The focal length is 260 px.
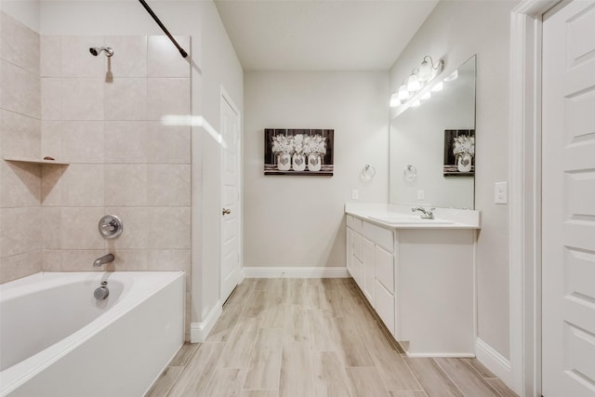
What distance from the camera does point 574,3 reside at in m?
1.18

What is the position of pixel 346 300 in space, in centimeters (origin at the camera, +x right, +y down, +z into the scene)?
(48, 101, 259)

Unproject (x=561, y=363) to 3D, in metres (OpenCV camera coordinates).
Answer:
(1.23, 0.77, 1.22)

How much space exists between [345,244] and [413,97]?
1.81m

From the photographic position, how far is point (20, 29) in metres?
1.69

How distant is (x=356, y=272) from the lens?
2.71 m

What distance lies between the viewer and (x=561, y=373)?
48.3 inches

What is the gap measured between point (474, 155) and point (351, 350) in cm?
153

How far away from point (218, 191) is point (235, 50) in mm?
1659

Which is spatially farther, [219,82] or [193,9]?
[219,82]

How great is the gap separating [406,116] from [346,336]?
2178mm

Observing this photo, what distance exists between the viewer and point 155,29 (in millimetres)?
1824

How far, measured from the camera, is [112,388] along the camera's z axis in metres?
1.11

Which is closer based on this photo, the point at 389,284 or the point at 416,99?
the point at 389,284

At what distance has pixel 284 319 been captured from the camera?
2197 mm

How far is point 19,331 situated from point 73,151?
44.7 inches

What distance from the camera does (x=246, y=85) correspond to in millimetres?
3275

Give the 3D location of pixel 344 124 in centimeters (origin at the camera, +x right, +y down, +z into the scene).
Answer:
(59, -93, 327)

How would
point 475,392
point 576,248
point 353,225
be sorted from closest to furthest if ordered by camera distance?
1. point 576,248
2. point 475,392
3. point 353,225

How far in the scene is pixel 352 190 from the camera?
128 inches

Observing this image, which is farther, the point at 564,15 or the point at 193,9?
the point at 193,9

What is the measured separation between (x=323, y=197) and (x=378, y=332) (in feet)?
5.46

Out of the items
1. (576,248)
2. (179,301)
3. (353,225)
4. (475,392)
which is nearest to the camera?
(576,248)
